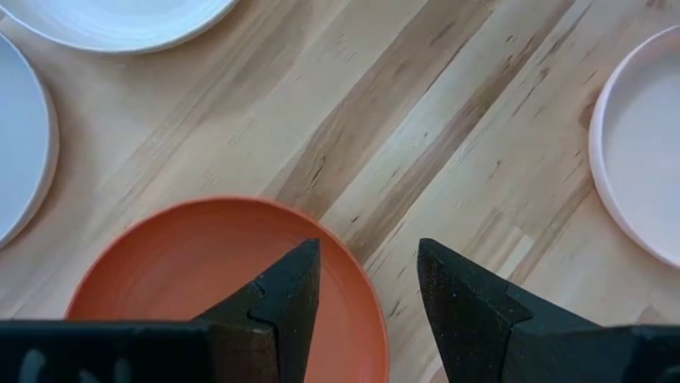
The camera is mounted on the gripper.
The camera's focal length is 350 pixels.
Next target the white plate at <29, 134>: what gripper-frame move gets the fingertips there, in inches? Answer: 9.0 inches to the left / 0.5 inches up / 5.5 inches forward.
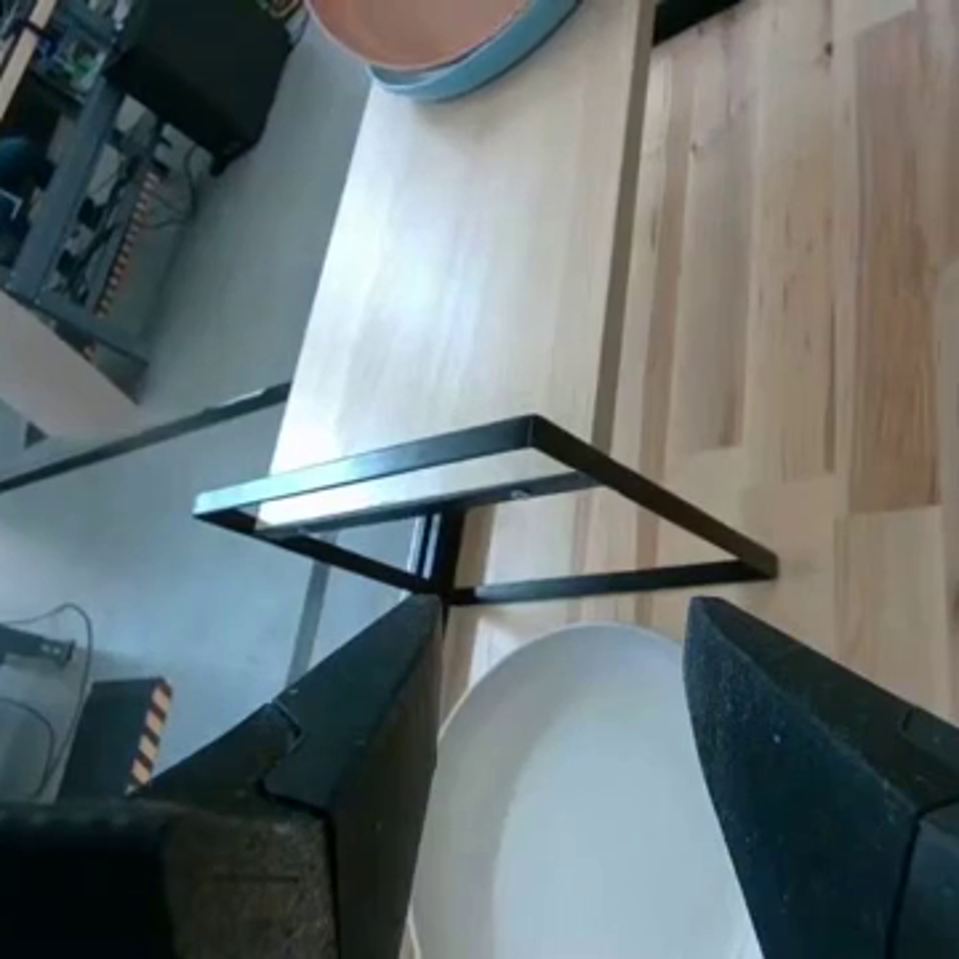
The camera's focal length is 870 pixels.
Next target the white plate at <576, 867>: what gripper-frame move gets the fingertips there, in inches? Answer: 1.1 inches to the right / 9.7 inches down / 8.6 inches forward.
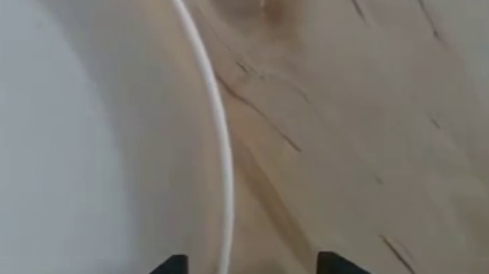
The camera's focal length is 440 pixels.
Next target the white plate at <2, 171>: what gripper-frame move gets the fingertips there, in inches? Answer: 2.9 inches to the left / 0.7 inches up / 1.1 inches forward.
